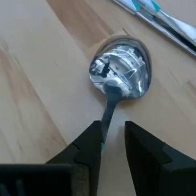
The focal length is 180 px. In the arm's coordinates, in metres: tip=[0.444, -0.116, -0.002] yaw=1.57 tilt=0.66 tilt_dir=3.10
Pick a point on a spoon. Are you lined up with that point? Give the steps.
Spoon: at (121, 71)
Where the gripper would land if lowered vertically: (113, 128)
Offset right in the image ≈ 0.004 m
Offset up in the image ≈ 0.032 m
Image right, in the arm's axes = (cos(yaw), sin(yaw)) = (cos(1.57), sin(1.57)) = (0.001, 1.000)
Image up, in the arm's axes = (-sin(yaw), cos(yaw)) = (-1.000, 0.001)
Move = offset right × image right + offset up × image up = 0.004 × (0.001, 1.000) + 0.032 × (-1.000, 0.001) = (-0.032, 0.004) m
Target = tip + move = (0.444, -0.116) + (-0.032, 0.004) = (0.412, -0.112) m
Distance to move = √((-0.032)² + 0.004²) = 0.032 m
Lined up (within 0.02 m)? 0.032 ≥ 0.02, so no
